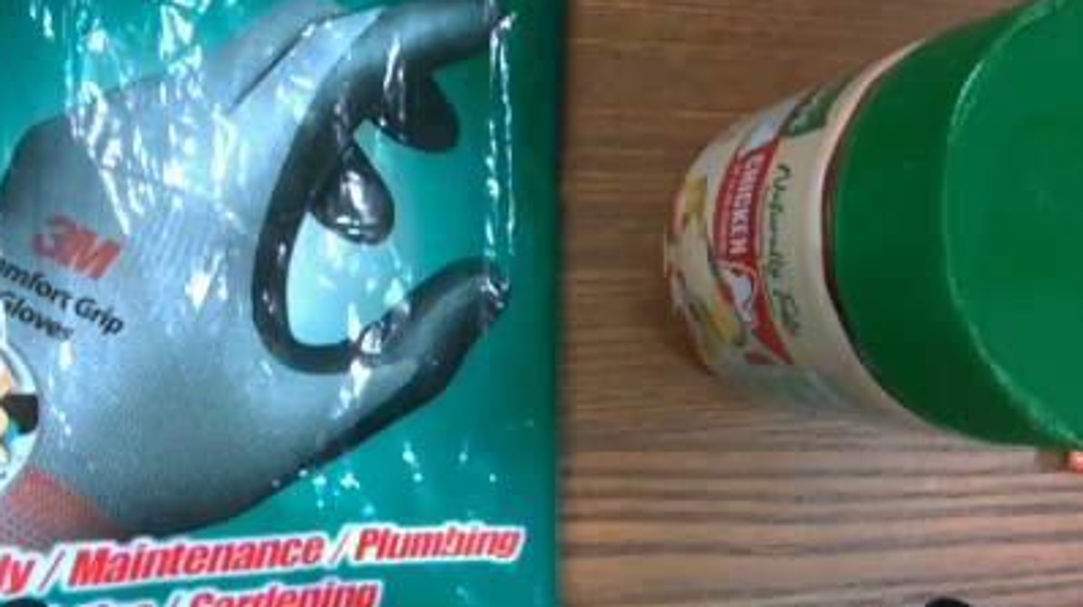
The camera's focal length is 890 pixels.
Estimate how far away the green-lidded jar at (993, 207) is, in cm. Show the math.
Physical span ≈ 5.8 cm
Endpoints: (993, 17), (993, 439)
Span in pixels = 439 − 17 = 422 px
Distance from the camera = focal length × physical span ÷ span in pixels = 890 × 5.8 ÷ 422 = 12.2 cm
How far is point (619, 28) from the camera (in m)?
0.191
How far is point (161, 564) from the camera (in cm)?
15.3
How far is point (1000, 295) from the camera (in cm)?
11.6
